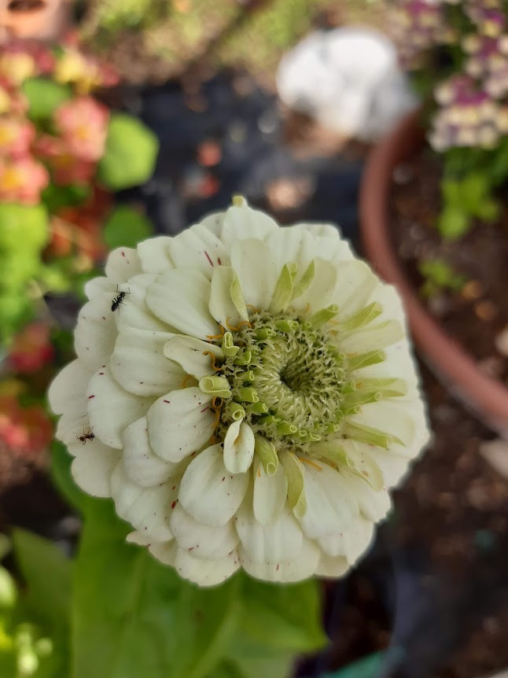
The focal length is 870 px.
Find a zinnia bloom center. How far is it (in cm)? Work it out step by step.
Location: (282, 378)
Edge pixels: (249, 315), (315, 441)
Span in pixels = √((315 - 249)² + (441 - 315)²) = 142 px
True span ≈ 3.0 cm
Distance from the camera = focal length · true span / span in pixels = 870 · 3.0 / 142 = 18.4 cm
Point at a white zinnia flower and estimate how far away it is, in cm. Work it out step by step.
Location: (241, 397)
Edge pixels: (160, 237), (333, 573)
Span in pixels = √((333 - 160)² + (573 - 237)²) = 378 px
True span ≈ 7.8 cm
Distance from the camera = focal length · true span / span in pixels = 870 · 7.8 / 378 = 18.0 cm
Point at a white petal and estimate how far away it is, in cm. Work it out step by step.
Location: (211, 488)
Edge pixels: (207, 447), (216, 526)
Span in pixels = √((216 - 207)² + (526 - 447)²) = 80 px
True span ≈ 1.6 cm
Distance from the camera = focal length · true span / span in pixels = 870 · 1.6 / 80 = 17.4 cm
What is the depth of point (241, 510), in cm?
17.8
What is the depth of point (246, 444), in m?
0.175
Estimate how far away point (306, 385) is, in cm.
18.9
